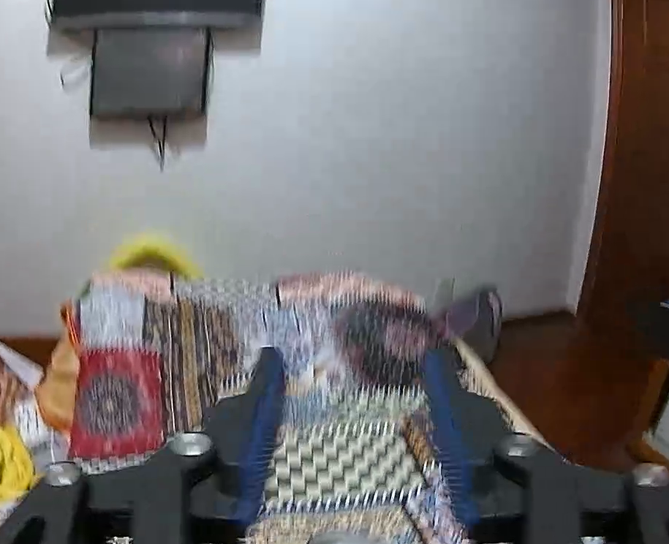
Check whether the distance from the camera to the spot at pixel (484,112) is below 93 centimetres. No
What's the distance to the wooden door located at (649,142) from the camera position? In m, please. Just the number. 1.620
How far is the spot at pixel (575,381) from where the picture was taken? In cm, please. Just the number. 175.1
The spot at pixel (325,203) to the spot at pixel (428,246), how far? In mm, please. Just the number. 500
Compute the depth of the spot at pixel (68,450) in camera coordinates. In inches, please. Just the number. 22.6
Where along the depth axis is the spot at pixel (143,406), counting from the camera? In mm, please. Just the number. 657
